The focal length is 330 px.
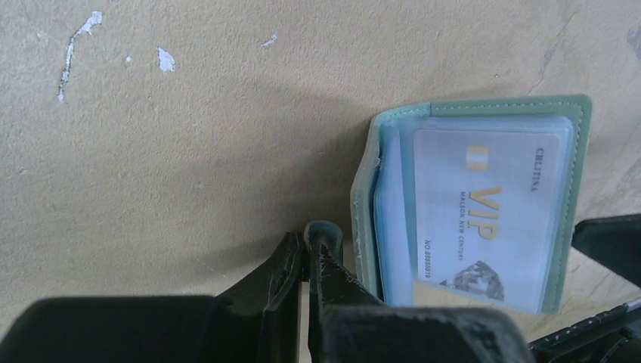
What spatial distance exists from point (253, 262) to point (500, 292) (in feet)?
0.369

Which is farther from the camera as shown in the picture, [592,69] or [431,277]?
[592,69]

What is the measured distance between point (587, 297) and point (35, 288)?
0.398 m

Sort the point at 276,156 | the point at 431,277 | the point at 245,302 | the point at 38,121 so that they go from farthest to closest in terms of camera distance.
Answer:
the point at 431,277
the point at 276,156
the point at 38,121
the point at 245,302

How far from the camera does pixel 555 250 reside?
128 mm

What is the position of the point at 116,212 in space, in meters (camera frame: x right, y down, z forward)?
(-0.077, 0.010, 0.119)

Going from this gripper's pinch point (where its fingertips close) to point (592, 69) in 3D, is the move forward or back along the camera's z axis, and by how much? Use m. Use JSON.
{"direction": "forward", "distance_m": 0.043}

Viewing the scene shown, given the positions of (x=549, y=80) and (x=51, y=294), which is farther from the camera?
(x=549, y=80)

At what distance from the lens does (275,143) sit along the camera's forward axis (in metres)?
0.133

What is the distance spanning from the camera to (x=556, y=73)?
0.592ft

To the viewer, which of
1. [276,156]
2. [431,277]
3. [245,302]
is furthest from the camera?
[431,277]

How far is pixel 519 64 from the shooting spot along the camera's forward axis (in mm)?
168

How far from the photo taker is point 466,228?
0.453 ft

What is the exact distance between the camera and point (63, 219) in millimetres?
113

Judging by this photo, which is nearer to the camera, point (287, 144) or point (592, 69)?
point (287, 144)

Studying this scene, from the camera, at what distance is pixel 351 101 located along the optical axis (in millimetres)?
139

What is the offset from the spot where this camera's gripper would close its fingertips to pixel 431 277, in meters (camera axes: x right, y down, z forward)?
(0.059, 0.019, 0.007)

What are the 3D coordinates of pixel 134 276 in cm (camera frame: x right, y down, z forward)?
(-7.7, 3.7, 13.0)

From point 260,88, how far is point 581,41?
0.182m

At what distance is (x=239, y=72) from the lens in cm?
11.8

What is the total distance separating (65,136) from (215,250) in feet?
0.221

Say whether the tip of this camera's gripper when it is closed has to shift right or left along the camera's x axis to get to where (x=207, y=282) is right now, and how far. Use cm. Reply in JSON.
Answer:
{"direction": "left", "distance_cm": 4.4}

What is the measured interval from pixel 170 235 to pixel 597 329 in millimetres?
398

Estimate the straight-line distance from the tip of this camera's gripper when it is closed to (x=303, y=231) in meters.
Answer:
0.006

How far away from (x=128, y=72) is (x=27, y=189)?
0.051 meters

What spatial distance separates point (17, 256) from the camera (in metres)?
0.112

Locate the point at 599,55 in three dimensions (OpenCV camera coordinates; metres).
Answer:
(0.161, -0.076, 0.189)
